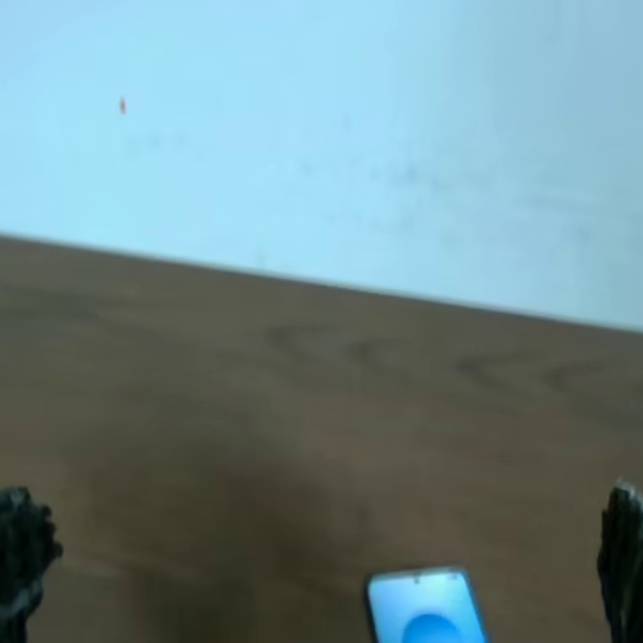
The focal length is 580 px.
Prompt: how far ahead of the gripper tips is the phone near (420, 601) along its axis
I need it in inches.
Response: Roughly 7.8 in

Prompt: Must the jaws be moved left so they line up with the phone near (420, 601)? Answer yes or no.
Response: No

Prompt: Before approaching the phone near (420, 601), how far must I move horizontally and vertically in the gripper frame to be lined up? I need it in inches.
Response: Right: 2.4 in / down: 10.6 in

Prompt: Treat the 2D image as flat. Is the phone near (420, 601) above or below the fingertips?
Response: Below

